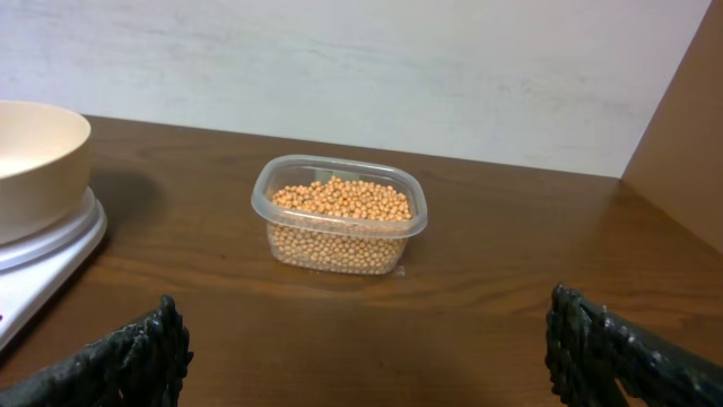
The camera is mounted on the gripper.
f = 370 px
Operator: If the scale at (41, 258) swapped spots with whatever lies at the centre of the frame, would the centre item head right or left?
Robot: Left
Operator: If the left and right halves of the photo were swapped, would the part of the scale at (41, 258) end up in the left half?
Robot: No
